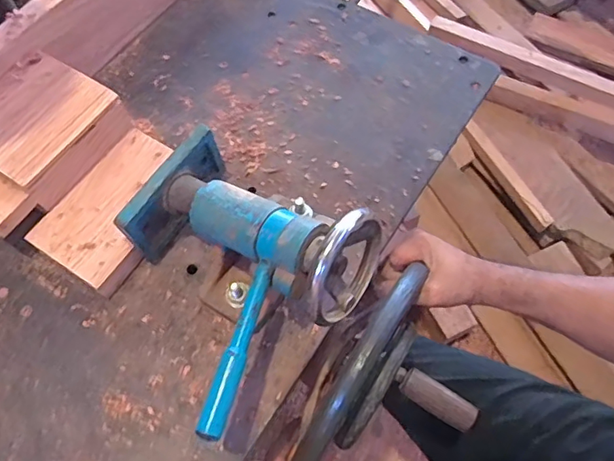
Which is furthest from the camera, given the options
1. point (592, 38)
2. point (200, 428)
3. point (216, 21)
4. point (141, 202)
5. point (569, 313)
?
point (592, 38)

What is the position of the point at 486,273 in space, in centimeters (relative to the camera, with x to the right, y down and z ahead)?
(18.6, 4.4, 52.6)

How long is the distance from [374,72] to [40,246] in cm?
40.7

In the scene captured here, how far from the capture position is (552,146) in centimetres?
124.2

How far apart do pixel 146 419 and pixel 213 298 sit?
0.119m

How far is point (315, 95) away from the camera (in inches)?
22.98

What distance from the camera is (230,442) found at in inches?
17.08

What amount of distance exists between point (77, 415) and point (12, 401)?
63 mm

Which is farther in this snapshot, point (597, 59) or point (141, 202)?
point (597, 59)

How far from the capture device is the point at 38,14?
52.3 centimetres

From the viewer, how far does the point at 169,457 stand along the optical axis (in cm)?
43.3

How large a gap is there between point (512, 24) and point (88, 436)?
1.455m

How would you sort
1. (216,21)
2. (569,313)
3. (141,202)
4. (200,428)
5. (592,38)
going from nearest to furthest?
(200,428) < (141,202) < (569,313) < (216,21) < (592,38)

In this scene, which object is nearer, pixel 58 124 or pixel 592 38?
pixel 58 124

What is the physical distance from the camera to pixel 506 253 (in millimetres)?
1130

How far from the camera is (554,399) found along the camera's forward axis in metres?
0.581

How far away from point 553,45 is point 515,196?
513mm

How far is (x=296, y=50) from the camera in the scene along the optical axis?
612mm

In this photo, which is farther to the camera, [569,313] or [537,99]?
[537,99]

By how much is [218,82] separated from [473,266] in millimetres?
357

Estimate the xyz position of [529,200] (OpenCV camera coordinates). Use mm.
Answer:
(504, -69, 1152)

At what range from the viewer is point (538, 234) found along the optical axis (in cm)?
113.8

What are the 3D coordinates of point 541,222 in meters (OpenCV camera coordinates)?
(0.526, -0.017, 1.137)
